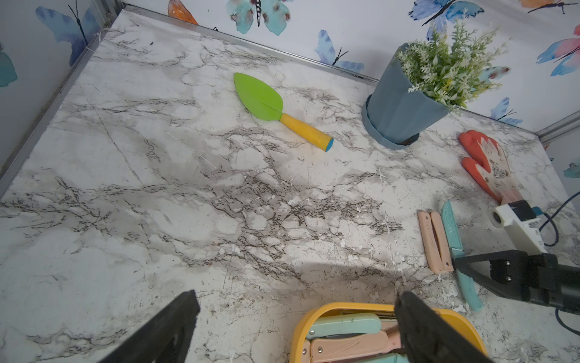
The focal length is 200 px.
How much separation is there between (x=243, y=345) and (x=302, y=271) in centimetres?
10.7

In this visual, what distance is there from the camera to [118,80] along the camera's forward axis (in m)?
0.322

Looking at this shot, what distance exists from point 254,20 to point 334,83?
0.208 metres

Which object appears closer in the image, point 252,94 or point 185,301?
point 185,301

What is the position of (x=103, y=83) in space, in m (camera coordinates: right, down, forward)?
(-0.292, -0.147, 0.314)

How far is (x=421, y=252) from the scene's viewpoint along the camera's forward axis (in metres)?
0.352

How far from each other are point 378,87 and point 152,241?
1.417 feet

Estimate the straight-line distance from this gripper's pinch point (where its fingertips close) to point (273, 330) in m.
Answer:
0.200

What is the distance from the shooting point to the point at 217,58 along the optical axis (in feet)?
1.288

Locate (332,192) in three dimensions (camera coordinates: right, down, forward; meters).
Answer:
(0.068, 0.012, 0.349)

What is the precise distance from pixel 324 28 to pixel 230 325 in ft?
1.747

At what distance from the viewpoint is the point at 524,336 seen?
34.4 cm

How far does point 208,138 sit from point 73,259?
0.209 meters

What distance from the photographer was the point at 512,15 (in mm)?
409

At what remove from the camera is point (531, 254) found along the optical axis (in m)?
0.303

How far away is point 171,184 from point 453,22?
613 millimetres

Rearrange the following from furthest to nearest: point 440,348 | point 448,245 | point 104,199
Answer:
point 448,245, point 104,199, point 440,348

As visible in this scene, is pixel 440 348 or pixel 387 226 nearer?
pixel 440 348

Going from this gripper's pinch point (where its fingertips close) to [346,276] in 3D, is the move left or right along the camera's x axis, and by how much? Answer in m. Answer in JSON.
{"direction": "right", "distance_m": 0.080}

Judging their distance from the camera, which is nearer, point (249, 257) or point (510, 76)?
point (249, 257)

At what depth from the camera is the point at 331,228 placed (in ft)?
1.066

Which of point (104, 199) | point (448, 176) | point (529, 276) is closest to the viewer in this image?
point (104, 199)

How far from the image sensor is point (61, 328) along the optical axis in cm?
20.7

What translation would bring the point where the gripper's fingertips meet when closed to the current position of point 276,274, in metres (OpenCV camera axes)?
(-0.022, 0.064, 0.183)

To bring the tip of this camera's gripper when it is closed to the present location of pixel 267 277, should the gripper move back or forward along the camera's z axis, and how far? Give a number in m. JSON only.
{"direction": "forward", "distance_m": 0.179}

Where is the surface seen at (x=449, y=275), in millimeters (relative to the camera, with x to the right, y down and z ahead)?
(269, 146, 350)

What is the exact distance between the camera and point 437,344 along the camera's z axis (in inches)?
2.60
